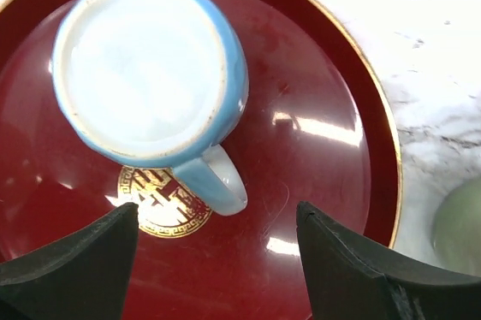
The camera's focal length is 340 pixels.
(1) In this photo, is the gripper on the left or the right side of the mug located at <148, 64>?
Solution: Right
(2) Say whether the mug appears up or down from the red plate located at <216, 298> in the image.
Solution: Up
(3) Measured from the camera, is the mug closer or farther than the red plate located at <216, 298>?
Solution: Closer
